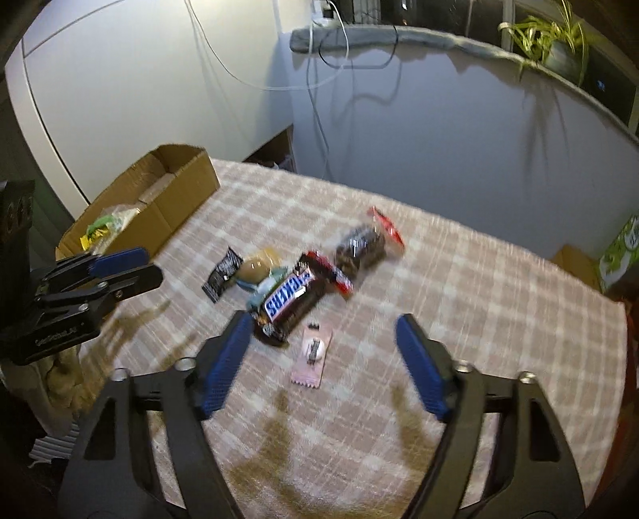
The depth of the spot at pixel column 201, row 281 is nine inches.
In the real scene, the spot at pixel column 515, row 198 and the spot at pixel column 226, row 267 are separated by twenty-eight inches, point to point.
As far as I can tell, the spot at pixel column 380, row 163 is twenty-seven inches from the camera.
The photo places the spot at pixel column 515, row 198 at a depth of twenty inches.
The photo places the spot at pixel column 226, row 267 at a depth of nine inches.
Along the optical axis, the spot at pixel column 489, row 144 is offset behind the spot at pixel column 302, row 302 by eleven inches.
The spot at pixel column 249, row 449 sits five inches from the camera.
